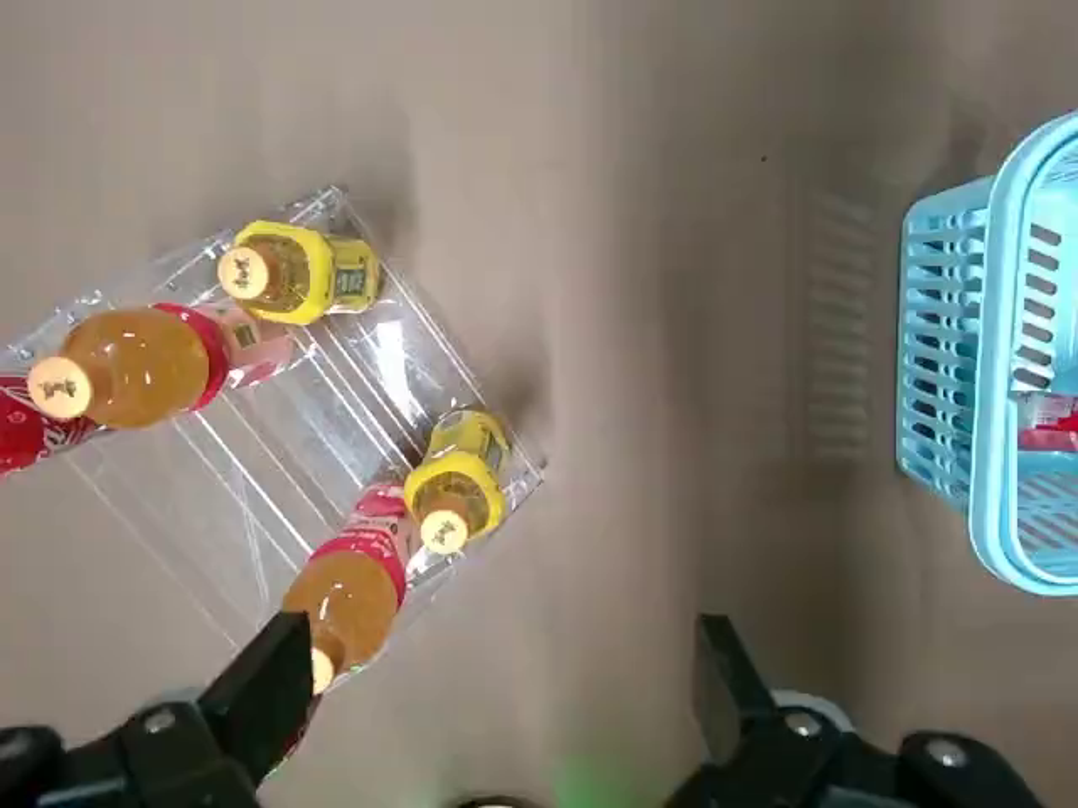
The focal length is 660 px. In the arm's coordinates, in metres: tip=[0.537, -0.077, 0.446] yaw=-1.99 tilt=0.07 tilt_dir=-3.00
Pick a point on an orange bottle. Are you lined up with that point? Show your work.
Orange bottle: pixel (144, 362)
Going straight down, the gripper lands at: (522, 378)
Gap right in the image ≈ -0.191 m
Gap up in the image ≈ 0.044 m
Image right, in the arm's axes = (cos(yaw), sin(yaw)) = (cos(-1.99), sin(-1.99)) = (-0.407, -0.913)
Image up, in the arm's axes = (-sin(yaw), cos(yaw)) = (0.913, -0.407)
Move = gap right * image right + gap up * image up = -0.191 * (-0.407, -0.913) + 0.044 * (0.913, -0.407) = (0.118, 0.156) m
Goal = tip + move = (0.537, -0.077) + (0.118, 0.156) = (0.655, 0.079) m
Length of the move = sqrt(0.118^2 + 0.156^2) = 0.196 m
Lined up (within 0.02 m)? 0.196 >= 0.02, so no
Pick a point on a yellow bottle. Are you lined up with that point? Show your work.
Yellow bottle: pixel (295, 275)
Going straight down, the gripper lands at: (522, 378)
Gap right in the image ≈ -0.133 m
Gap up in the image ≈ 0.089 m
Image right, in the arm's axes = (cos(yaw), sin(yaw)) = (cos(-1.99), sin(-1.99)) = (-0.407, -0.913)
Image up, in the arm's axes = (-sin(yaw), cos(yaw)) = (0.913, -0.407)
Move = gap right * image right + gap up * image up = -0.133 * (-0.407, -0.913) + 0.089 * (0.913, -0.407) = (0.135, 0.085) m
Goal = tip + move = (0.537, -0.077) + (0.135, 0.085) = (0.672, 0.008) m
Length of the move = sqrt(0.135^2 + 0.085^2) = 0.160 m
Lined up (within 0.02 m)? 0.160 >= 0.02, so no
